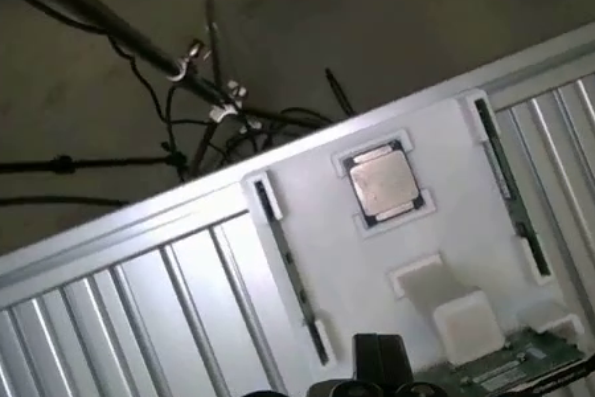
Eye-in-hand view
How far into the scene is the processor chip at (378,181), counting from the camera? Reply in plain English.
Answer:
From the viewpoint of this photo, the processor chip at (378,181) is 372mm away.
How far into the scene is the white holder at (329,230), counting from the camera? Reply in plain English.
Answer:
From the viewpoint of this photo, the white holder at (329,230) is 382mm away.
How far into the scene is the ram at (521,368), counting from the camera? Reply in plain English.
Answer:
From the viewpoint of this photo, the ram at (521,368) is 322mm away.
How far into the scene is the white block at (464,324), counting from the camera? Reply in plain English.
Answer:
From the viewpoint of this photo, the white block at (464,324) is 240mm away.
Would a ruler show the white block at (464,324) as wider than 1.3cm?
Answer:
yep
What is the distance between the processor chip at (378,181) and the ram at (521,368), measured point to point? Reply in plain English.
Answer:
The segment joining the processor chip at (378,181) and the ram at (521,368) has a length of 151mm.
